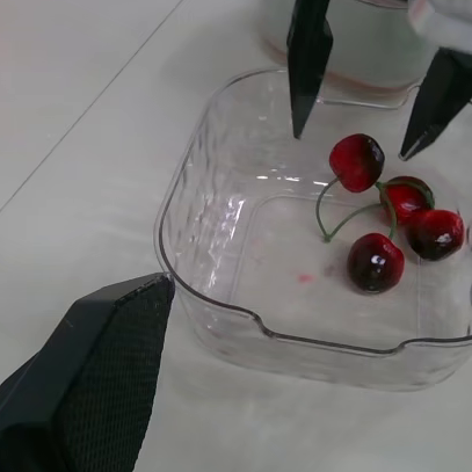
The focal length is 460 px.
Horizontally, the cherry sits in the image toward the right.
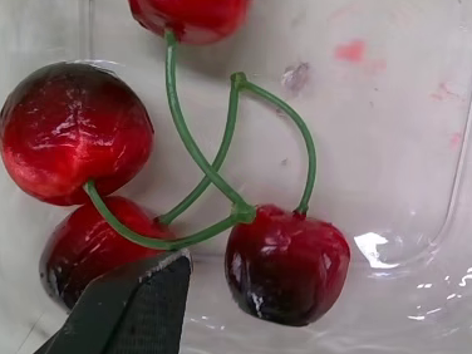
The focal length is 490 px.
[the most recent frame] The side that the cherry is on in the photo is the left.
